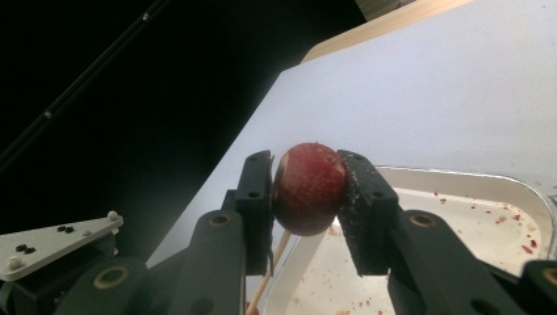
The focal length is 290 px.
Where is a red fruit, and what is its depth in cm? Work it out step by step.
Position in the image: (310, 179)
Endpoints: (273, 184), (345, 194)
Apparent span = √((345 - 273)² + (194 - 184)²) = 73 px
Real span ≈ 2.3 cm
Depth = focal length × real span / apparent span = 290 × 2.3 / 73 = 9.1 cm
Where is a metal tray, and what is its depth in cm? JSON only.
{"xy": [495, 211], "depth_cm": 16.0}
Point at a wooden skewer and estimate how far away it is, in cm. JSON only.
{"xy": [281, 246], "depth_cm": 26.9}
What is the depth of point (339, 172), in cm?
9.0
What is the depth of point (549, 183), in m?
0.15
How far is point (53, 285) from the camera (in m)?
0.15
